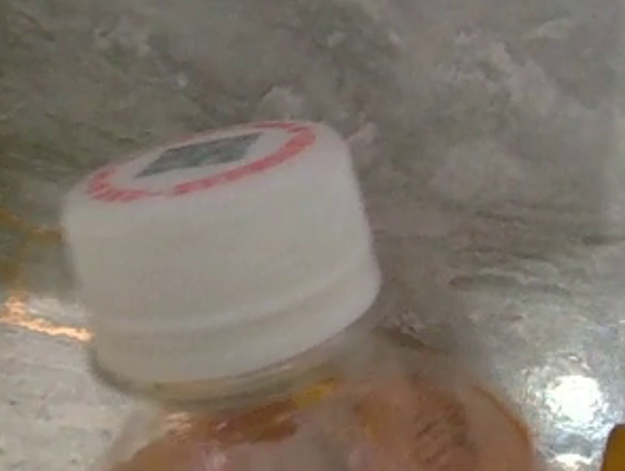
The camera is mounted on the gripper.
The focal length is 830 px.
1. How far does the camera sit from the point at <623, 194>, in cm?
Depth: 11.3 cm.
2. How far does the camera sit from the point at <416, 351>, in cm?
Depth: 12.1 cm.
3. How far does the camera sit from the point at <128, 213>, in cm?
Depth: 8.6 cm.
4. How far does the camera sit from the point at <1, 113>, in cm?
Depth: 10.9 cm.
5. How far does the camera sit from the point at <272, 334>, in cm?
Depth: 8.8 cm.
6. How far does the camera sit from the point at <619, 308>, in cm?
Depth: 11.9 cm.
